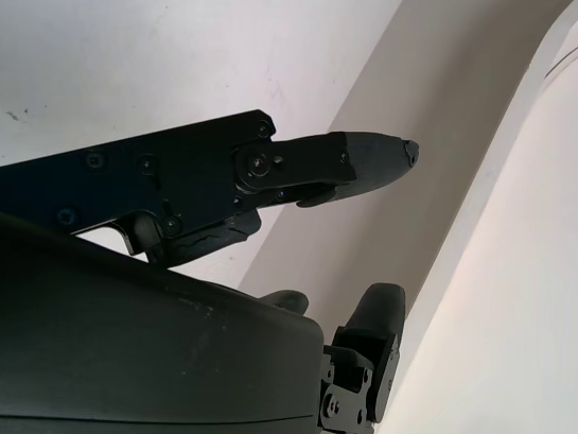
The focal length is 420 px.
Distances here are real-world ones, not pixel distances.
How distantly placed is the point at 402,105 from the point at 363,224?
0.740 ft

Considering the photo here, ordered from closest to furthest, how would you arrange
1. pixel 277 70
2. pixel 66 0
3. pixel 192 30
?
pixel 66 0 < pixel 192 30 < pixel 277 70

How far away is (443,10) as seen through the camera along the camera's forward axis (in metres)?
0.747

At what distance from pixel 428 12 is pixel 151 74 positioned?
62.8 cm

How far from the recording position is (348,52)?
65.8cm

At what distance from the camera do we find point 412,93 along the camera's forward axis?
2.389ft

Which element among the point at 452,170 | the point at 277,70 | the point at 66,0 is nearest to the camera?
the point at 66,0

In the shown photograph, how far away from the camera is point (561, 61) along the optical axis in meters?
0.637

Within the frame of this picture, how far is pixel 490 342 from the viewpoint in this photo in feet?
2.019

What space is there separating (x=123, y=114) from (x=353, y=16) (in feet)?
1.412

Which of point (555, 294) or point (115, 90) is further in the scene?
point (555, 294)

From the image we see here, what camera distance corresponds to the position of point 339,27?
0.582 meters

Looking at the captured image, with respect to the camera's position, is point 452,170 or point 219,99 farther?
point 452,170

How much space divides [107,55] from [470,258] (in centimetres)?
54.9

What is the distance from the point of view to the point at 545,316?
0.623m

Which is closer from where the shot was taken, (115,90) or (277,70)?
(115,90)

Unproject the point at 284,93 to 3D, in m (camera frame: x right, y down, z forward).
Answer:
(-0.005, -0.155, 0.526)

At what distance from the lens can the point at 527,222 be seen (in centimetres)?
63.1

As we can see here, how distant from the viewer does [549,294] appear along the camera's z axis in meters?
0.626

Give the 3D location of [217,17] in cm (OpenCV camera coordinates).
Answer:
(-5.9, -16.6, 34.5)

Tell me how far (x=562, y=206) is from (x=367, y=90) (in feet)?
1.207

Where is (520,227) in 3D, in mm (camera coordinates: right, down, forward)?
(352, 16, 630)

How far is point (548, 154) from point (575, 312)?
24.4 cm
